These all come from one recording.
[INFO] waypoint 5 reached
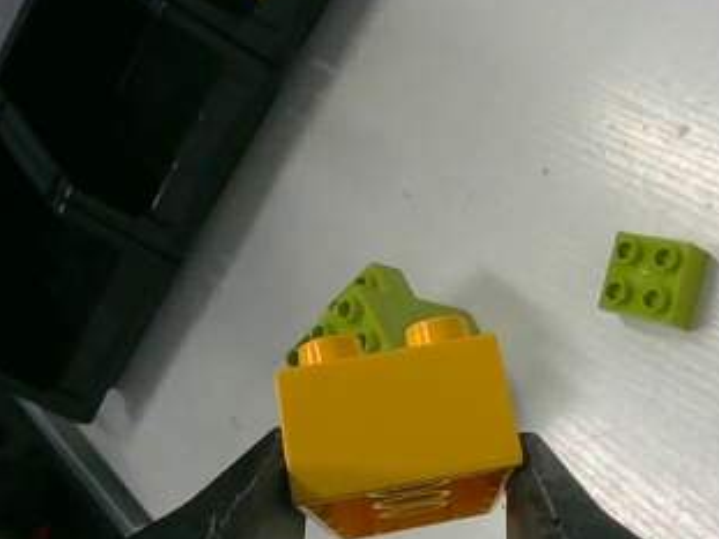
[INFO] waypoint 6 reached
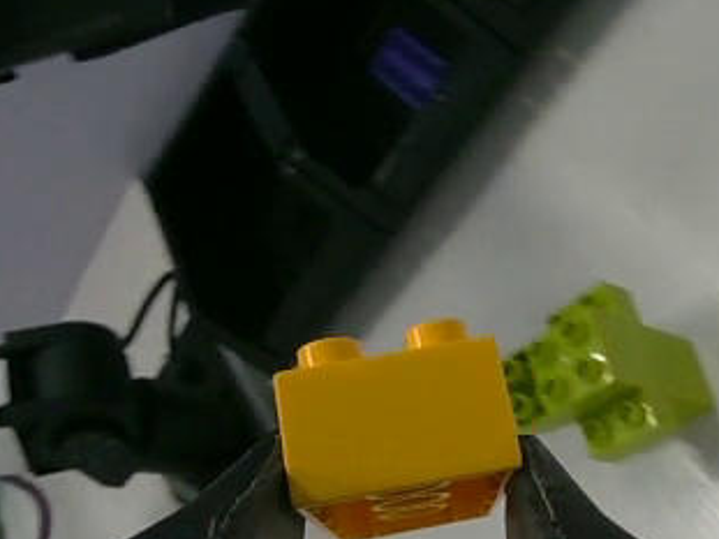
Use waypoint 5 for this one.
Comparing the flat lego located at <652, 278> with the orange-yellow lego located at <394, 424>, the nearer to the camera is the orange-yellow lego.
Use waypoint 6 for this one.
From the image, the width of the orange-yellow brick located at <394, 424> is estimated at 3.1 centimetres.
